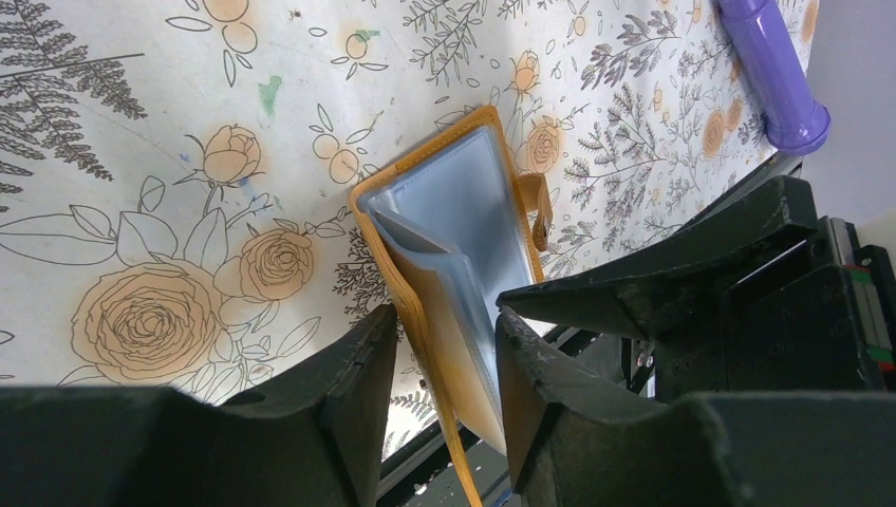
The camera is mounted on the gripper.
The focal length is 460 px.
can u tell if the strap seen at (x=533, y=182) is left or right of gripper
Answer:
right
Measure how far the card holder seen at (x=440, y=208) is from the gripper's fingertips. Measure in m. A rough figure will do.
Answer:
0.05
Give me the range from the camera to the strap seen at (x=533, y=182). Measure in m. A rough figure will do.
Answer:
0.22
